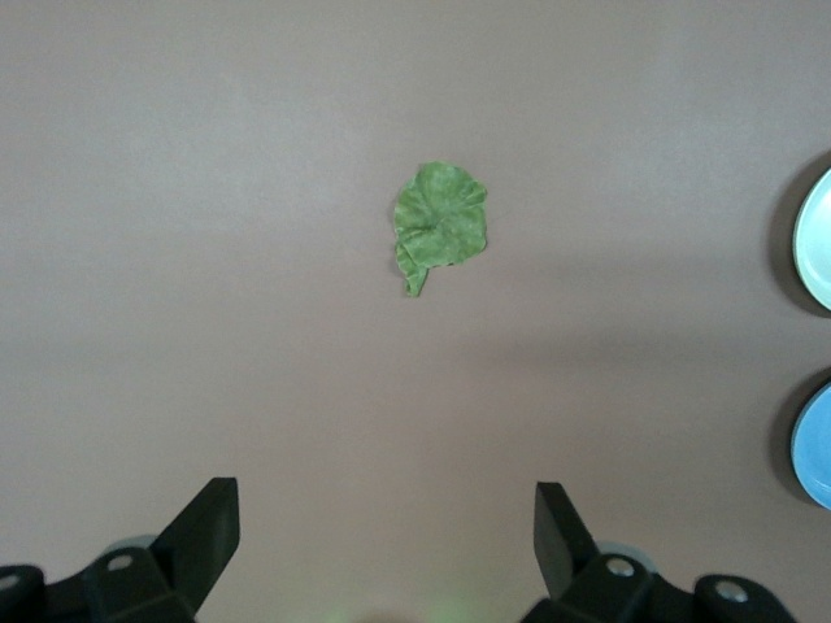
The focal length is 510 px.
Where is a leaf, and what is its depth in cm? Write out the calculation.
Pixel: (439, 208)
Endpoints: (395, 228), (484, 230)
Apparent size = sqrt((484 - 395)**2 + (230 - 228)**2) = 89 px
Real size ~ 10.0 cm
Distance = focal length * real size / apparent size = 510 * 10.0 / 89 = 57.3 cm
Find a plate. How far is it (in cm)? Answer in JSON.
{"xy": [812, 431], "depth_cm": 57.6}
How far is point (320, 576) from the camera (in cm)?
64.5
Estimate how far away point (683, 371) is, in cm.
58.9
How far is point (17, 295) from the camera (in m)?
0.583
